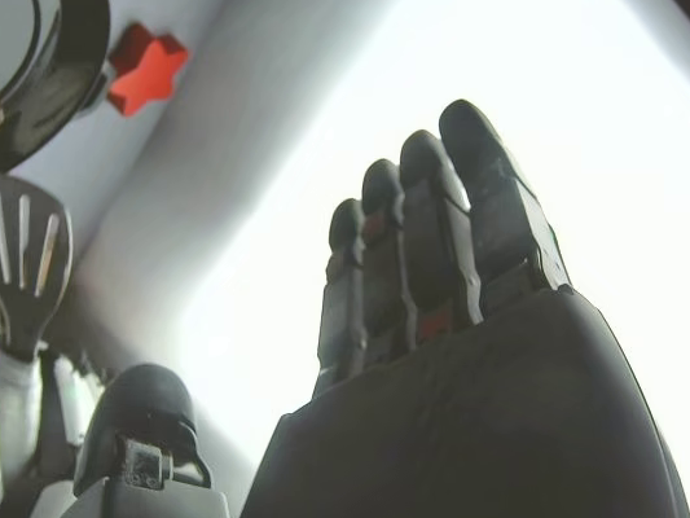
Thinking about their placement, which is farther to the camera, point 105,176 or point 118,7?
point 105,176

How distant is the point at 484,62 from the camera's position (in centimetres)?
31.3

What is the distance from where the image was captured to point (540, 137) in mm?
322

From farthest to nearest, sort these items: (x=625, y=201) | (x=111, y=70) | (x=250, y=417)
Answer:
(x=250, y=417), (x=625, y=201), (x=111, y=70)

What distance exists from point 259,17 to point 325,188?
133 millimetres

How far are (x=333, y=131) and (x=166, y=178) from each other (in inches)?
6.48

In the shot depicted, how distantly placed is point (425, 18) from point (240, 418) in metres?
0.45

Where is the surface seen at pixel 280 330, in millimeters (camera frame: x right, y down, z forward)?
(-68, 76, 445)

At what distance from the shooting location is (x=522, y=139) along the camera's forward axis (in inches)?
12.80

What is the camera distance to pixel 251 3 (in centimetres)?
33.2

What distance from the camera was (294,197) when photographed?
38.5 cm

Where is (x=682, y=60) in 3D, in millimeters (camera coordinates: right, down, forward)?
(226, -133, 284)

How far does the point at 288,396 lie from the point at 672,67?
44.8cm

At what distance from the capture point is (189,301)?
0.46 m

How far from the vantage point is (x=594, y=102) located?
30.6 centimetres

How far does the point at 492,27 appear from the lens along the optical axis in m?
0.30

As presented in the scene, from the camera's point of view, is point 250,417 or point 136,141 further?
point 250,417

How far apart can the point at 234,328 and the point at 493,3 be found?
0.37m

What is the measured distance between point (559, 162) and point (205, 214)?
308mm

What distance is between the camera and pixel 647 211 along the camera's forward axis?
0.32m

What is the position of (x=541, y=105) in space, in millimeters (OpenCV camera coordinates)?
(143, -111, 314)

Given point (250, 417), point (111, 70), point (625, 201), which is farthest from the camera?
point (250, 417)
